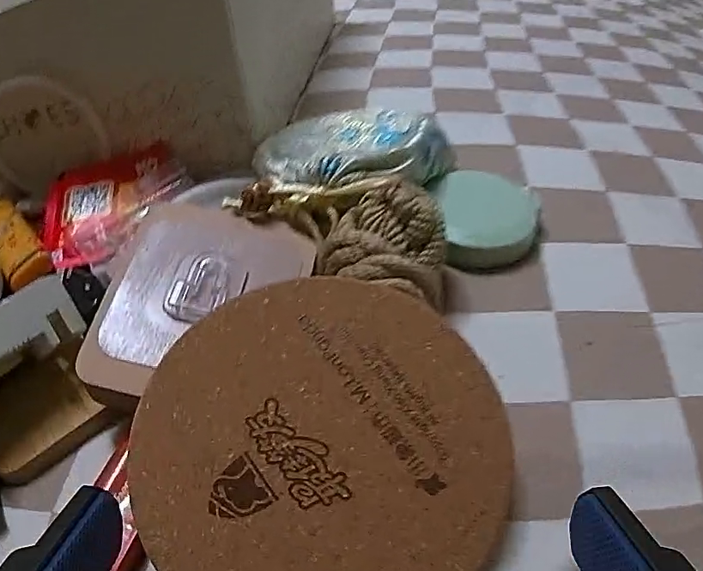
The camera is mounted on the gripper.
The camera sees the white box located at <104, 59> at a depth of 208 mm.
Depth-wise, pixel <26, 72> exceeds the round cork coaster located at <323, 471> by 94 mm.
Looking at pixel <453, 63> and pixel <499, 247>, what sits nearer the lens is pixel <499, 247>.
The round cork coaster located at <323, 471> and the white box located at <104, 59> are 204 mm apart.
The range from the camera to pixel <487, 454> is 118 mm.
The distance between the lens and pixel <24, 6> is 186 mm.
The depth of pixel <520, 489> is 131 mm.
